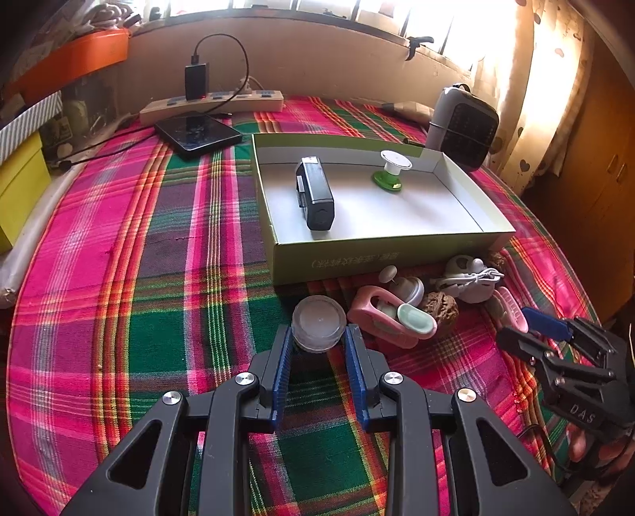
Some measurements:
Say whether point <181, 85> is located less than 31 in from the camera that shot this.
yes
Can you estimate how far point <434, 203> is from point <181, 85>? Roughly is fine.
21 in
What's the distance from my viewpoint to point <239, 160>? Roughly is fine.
9 in
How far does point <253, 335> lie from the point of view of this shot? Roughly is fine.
5 in
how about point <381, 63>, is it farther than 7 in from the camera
yes
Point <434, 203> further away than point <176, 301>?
yes
